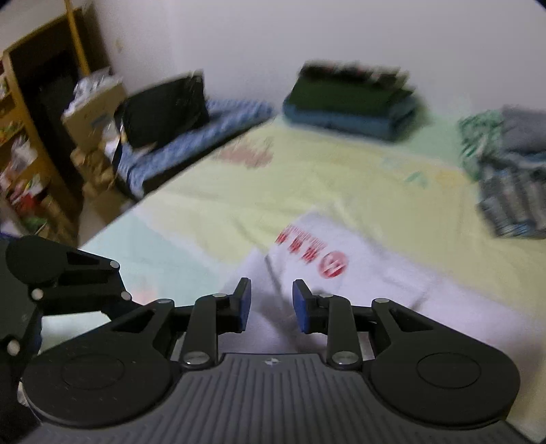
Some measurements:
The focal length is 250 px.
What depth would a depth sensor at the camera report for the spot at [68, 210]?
177.5 cm
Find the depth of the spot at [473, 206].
24.2 cm
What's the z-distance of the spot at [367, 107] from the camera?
34.4 cm
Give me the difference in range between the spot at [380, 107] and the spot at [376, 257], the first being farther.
16.2 cm
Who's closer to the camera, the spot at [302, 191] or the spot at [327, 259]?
the spot at [327, 259]
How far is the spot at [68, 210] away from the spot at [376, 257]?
254.8 cm
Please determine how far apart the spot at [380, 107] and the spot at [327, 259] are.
27.5 cm
